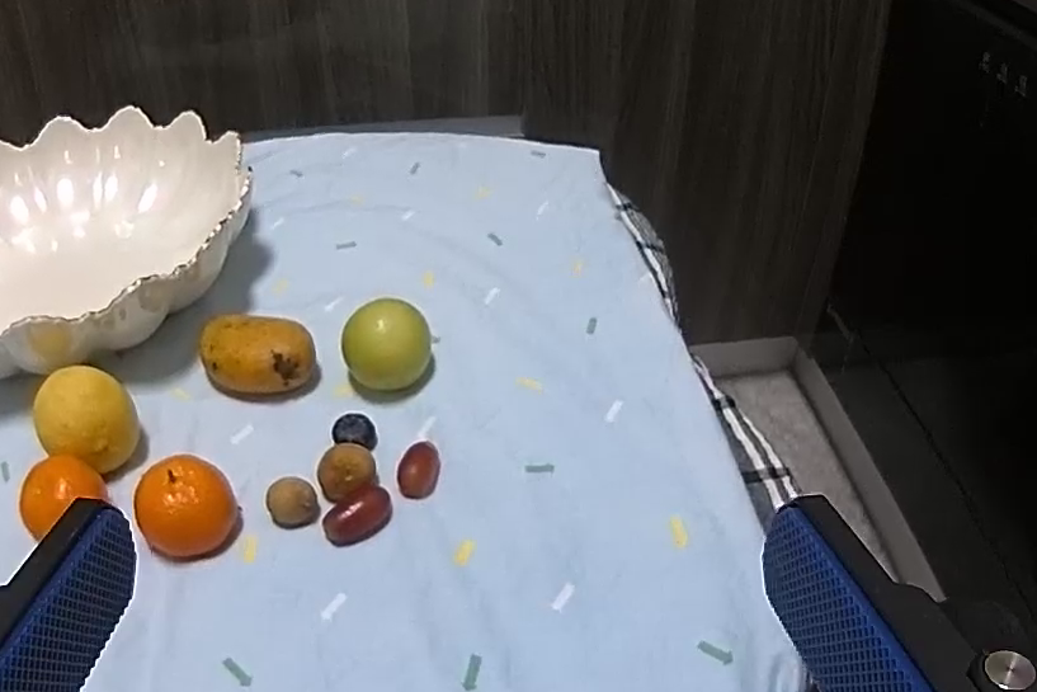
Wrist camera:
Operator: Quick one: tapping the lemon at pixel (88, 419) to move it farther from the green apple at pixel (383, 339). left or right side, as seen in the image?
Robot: Right
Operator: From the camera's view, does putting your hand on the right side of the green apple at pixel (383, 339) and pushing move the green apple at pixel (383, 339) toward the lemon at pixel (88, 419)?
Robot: Yes
